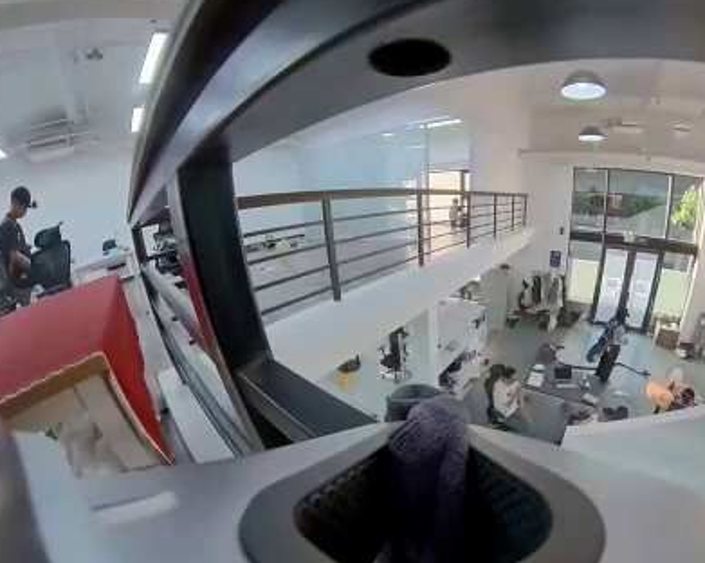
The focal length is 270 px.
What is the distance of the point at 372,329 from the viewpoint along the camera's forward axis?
2.257m

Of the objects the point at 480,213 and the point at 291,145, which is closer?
the point at 480,213

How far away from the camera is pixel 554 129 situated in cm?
460.5

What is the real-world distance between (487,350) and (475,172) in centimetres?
386.8

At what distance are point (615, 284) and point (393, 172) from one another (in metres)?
5.962

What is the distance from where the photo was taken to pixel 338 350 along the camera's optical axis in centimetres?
203.3

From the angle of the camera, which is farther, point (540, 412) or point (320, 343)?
point (540, 412)

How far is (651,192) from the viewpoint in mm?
3588

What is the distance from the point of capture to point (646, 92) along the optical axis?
8.212 feet

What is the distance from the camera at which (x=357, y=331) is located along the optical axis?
2144mm

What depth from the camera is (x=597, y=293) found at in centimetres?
498.9

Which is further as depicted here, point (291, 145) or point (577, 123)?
point (291, 145)

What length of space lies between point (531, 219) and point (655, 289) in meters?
3.673

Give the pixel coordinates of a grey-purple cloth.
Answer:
[410,551]

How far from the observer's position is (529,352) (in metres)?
4.937

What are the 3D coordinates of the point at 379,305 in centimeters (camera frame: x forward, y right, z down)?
(233.5, 22.5, 20.7)

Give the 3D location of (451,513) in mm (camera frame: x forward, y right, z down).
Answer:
(89, 36, 100)

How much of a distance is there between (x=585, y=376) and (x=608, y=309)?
3528 mm
